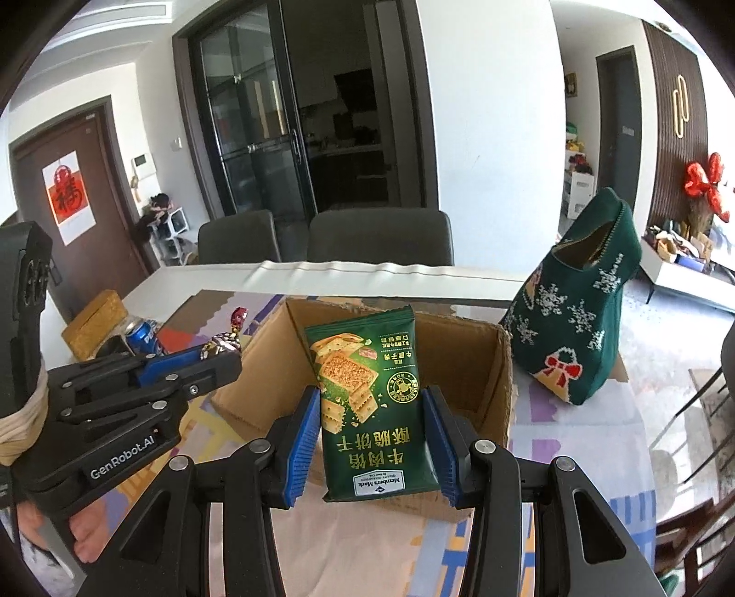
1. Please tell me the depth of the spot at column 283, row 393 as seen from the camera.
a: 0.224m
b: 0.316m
b: 0.316m
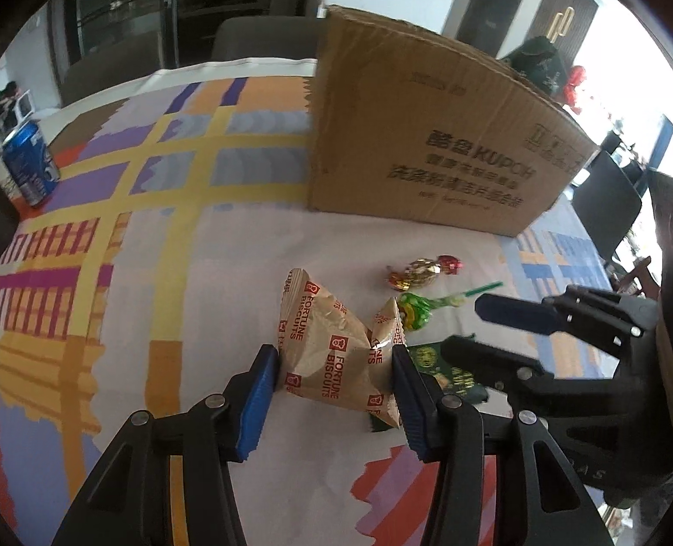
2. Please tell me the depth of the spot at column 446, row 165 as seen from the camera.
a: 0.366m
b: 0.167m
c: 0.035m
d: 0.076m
b: 0.167m
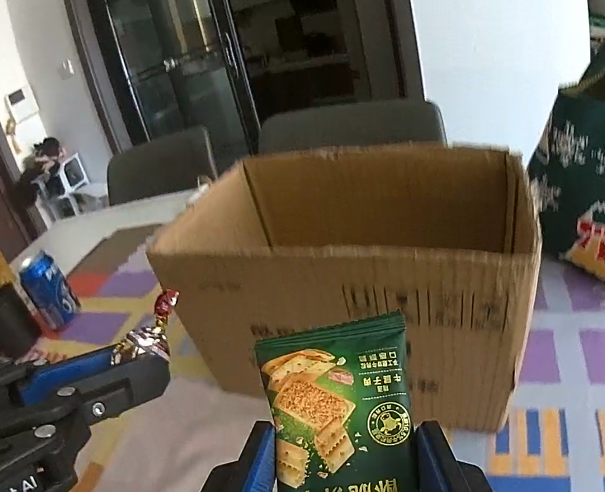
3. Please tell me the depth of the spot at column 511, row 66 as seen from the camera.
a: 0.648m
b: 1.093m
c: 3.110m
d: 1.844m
b: 1.093m
